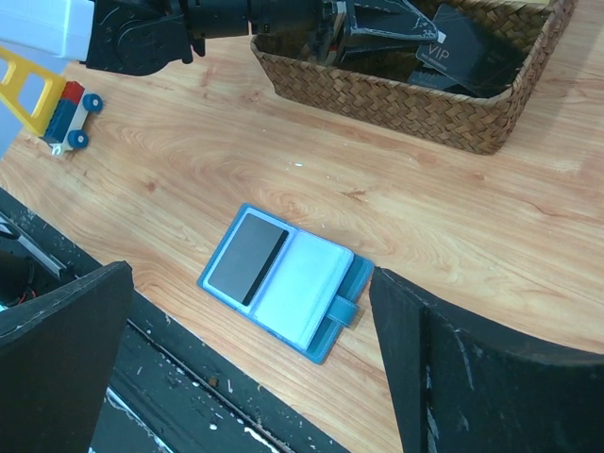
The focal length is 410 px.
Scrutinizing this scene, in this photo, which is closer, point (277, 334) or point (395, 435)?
point (395, 435)

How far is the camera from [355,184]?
415 millimetres

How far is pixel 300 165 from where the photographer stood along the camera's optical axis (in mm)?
444

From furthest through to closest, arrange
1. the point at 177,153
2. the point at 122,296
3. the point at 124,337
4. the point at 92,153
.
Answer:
1. the point at 92,153
2. the point at 177,153
3. the point at 124,337
4. the point at 122,296

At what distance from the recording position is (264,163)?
460 mm

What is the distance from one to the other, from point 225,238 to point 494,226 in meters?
0.257

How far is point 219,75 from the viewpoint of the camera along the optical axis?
1.761 ft

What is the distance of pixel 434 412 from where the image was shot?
3.73 inches

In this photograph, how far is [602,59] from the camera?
38.4 cm

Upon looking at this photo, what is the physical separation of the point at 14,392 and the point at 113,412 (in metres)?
0.387

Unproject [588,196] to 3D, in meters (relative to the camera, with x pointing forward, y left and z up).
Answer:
(0.347, -0.230, 0.024)

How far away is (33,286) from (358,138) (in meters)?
0.442

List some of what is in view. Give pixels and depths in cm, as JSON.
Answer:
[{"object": "dark credit card", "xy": [246, 258], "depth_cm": 41.1}, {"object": "black VIP card", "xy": [458, 52], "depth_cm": 37.4}, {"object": "card holder", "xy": [312, 284], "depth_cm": 36.9}]

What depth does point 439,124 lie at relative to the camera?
370mm

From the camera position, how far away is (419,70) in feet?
1.336

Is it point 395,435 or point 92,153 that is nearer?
point 395,435

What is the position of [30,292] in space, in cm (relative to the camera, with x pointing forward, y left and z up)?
(48.8, 34.8, -8.4)

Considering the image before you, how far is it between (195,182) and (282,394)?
0.262 m
